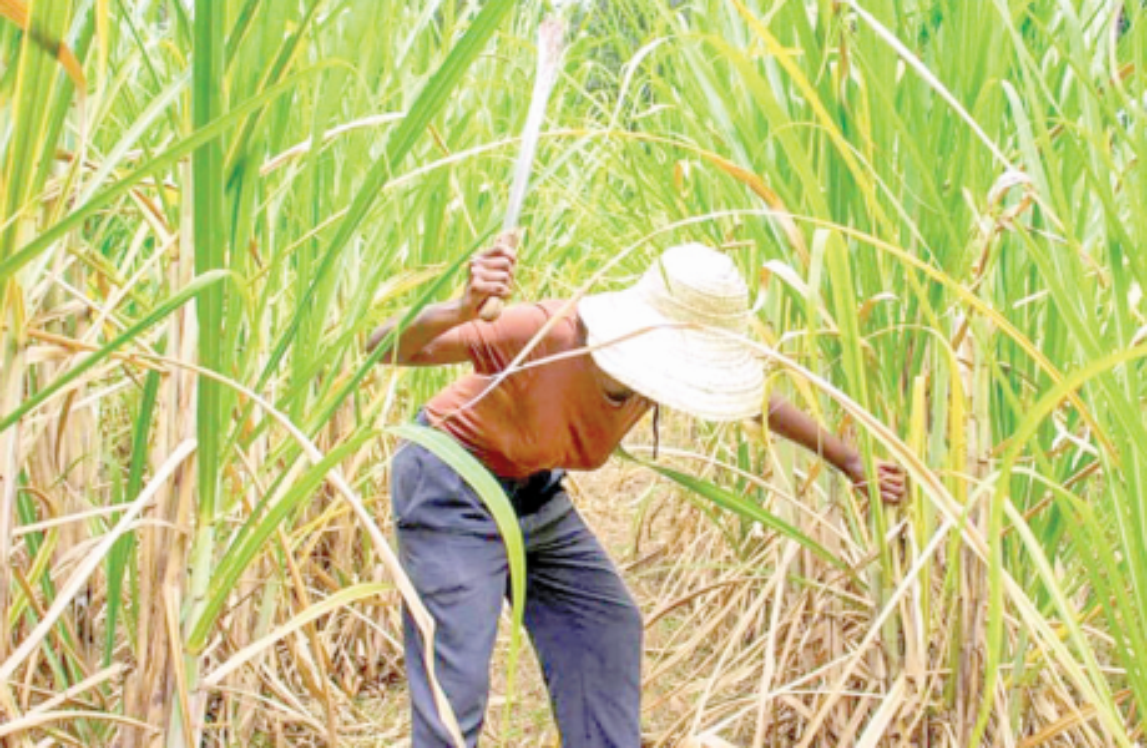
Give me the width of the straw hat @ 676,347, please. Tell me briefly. Around 0.34 m across.
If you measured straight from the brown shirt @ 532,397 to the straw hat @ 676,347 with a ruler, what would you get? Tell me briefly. The distance is about 0.46 m.
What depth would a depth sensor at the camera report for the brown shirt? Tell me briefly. I'd say 4.17 m.
